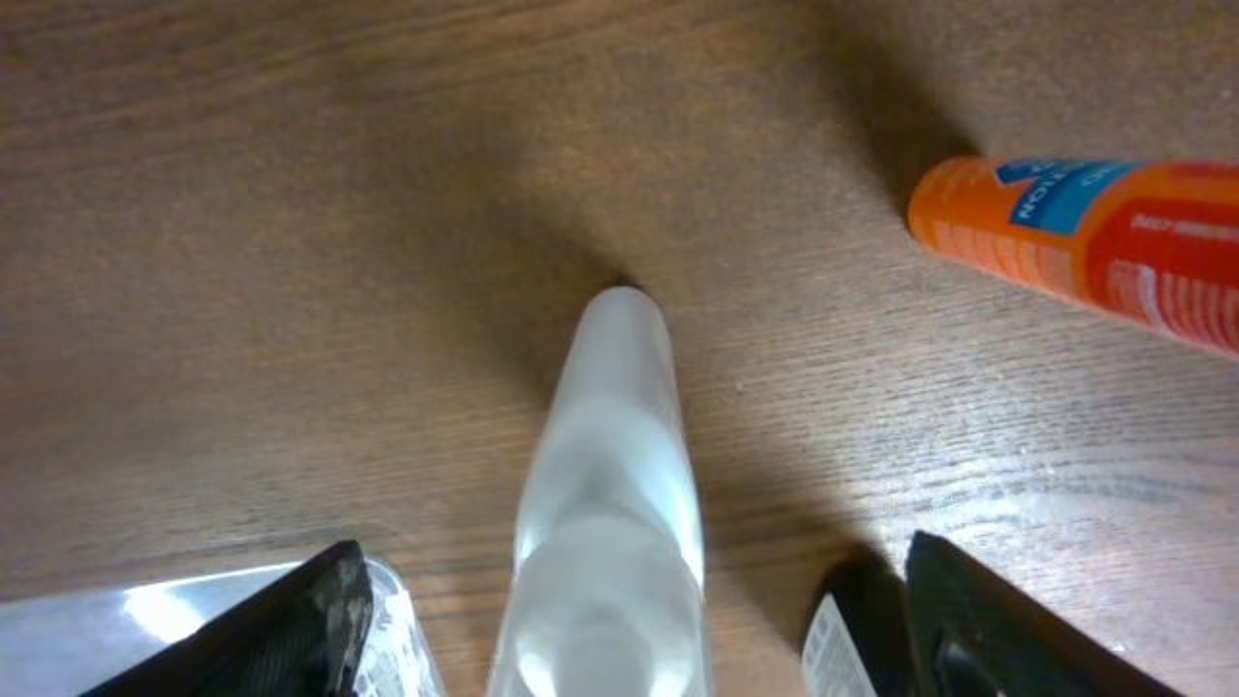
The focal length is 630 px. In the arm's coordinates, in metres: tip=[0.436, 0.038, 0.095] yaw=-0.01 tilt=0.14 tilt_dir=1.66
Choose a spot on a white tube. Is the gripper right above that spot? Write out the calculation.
White tube: pixel (618, 523)
Spot straight below the gripper: (612, 577)
Offset right in the image: about 0.001 m
Offset up in the image: about 0.008 m
Image right, in the arm's axes = (cos(yaw), sin(yaw)) = (cos(-0.01), sin(-0.01)) = (1.000, -0.010)
Image up, in the arm's axes = (-sin(yaw), cos(yaw)) = (0.010, 1.000)
Move = offset right * image right + offset up * image up = 0.001 * (1.000, -0.010) + 0.008 * (0.010, 1.000) = (0.001, 0.008) m
Goal = tip + move = (0.436, 0.038) + (0.001, 0.008) = (0.437, 0.046) m
Length of the move = sqrt(0.001^2 + 0.008^2) = 0.008 m
Lined up (within 0.02 m)? 0.008 < 0.02, so yes
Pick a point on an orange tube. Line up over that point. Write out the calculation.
Orange tube: pixel (1094, 221)
Spot straight below the gripper: (612, 577)
Offset right in the image: about 0.083 m
Offset up in the image: about 0.050 m
Image right, in the arm's axes = (cos(yaw), sin(yaw)) = (cos(-0.01), sin(-0.01)) = (1.000, -0.010)
Image up, in the arm's axes = (-sin(yaw), cos(yaw)) = (0.010, 1.000)
Move = offset right * image right + offset up * image up = 0.083 * (1.000, -0.010) + 0.050 * (0.010, 1.000) = (0.084, 0.049) m
Goal = tip + move = (0.436, 0.038) + (0.084, 0.049) = (0.520, 0.087) m
Length of the move = sqrt(0.084^2 + 0.049^2) = 0.097 m
Already lined up (within 0.02 m)? 0.097 >= 0.02, so no
